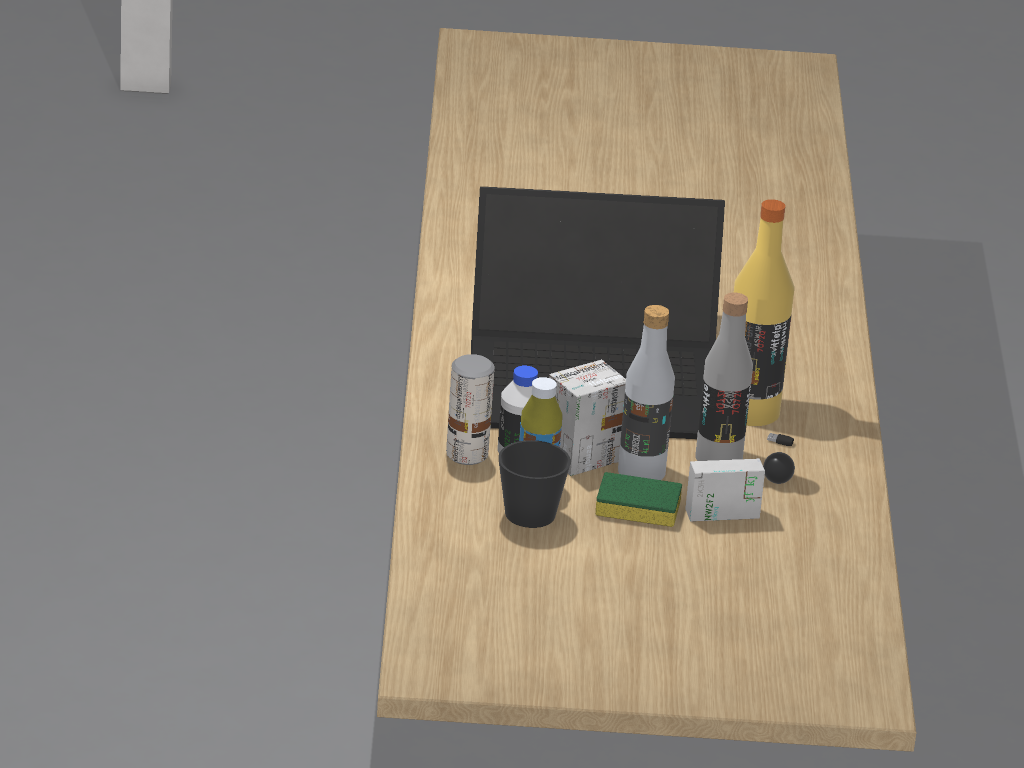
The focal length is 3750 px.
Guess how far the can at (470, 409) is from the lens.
approx. 4.64 metres
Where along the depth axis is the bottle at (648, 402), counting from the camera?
approx. 4.61 metres
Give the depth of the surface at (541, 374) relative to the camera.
approx. 4.86 metres
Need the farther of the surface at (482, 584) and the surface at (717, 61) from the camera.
the surface at (717, 61)
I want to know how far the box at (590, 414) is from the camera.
approx. 4.64 metres
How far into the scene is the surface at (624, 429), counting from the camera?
approx. 4.65 metres
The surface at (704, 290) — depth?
approx. 4.93 metres
